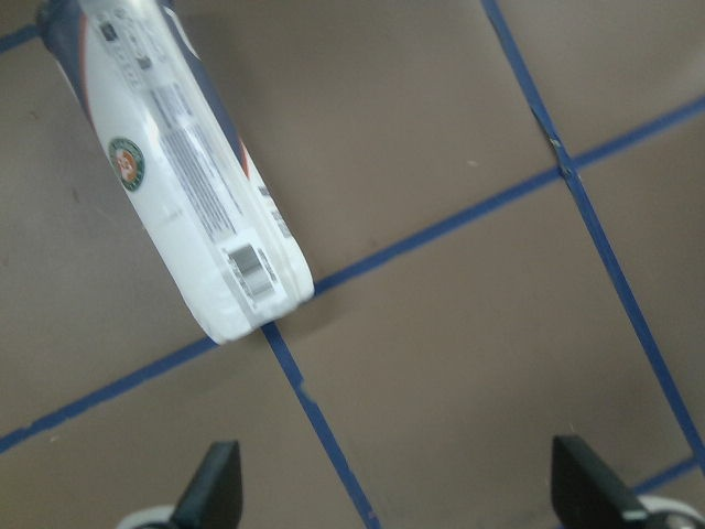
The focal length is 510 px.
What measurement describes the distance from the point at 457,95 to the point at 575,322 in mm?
182

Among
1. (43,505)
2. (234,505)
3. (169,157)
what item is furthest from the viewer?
(43,505)

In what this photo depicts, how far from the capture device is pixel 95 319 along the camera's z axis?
0.35 metres

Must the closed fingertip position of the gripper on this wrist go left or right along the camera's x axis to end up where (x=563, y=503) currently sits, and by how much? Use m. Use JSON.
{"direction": "right", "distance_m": 0.045}

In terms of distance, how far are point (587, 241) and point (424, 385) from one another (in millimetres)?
156

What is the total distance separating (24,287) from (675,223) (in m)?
0.46

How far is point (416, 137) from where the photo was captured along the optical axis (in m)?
0.36

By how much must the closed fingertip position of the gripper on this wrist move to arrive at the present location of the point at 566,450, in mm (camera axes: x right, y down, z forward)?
(44, -9, -25)

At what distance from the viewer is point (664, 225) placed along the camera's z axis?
0.37 meters

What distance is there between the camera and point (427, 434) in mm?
364

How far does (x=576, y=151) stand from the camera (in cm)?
36.4

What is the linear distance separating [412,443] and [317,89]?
0.841 ft

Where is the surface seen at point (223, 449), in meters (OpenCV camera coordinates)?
(-0.036, 0.050, 0.139)

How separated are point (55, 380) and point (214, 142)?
8.03 inches

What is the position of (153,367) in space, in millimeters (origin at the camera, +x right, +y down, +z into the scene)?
(-137, 69, 351)

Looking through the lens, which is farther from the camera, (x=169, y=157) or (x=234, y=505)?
(x=169, y=157)

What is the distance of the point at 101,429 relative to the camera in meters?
0.35

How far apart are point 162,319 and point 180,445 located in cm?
8.9

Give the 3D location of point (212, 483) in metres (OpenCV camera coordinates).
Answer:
(-0.034, 0.051, 0.121)

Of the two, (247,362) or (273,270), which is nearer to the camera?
(273,270)

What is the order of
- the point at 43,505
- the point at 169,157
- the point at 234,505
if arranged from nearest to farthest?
the point at 234,505
the point at 169,157
the point at 43,505

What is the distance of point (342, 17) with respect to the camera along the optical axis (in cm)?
35.0

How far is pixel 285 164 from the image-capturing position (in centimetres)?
35.1

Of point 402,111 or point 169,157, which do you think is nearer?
point 169,157

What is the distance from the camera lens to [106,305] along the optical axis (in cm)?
34.7

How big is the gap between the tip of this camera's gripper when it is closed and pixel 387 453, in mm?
216

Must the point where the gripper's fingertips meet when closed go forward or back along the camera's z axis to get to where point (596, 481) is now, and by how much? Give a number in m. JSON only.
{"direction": "back", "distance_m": 0.041}
